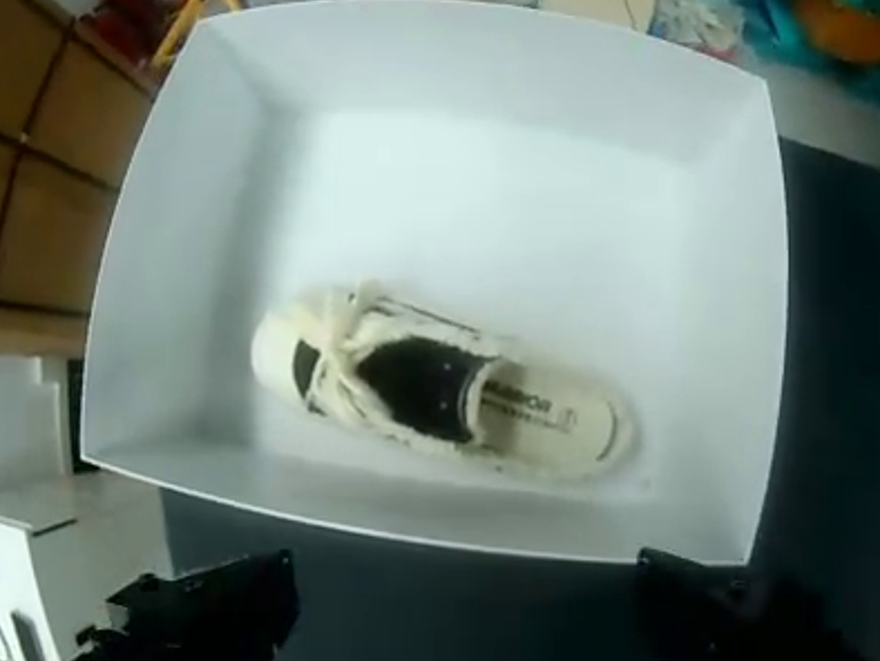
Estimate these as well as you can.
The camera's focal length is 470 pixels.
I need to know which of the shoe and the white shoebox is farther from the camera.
white shoebox
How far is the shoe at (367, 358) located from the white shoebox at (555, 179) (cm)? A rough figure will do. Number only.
21
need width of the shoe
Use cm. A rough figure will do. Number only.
8
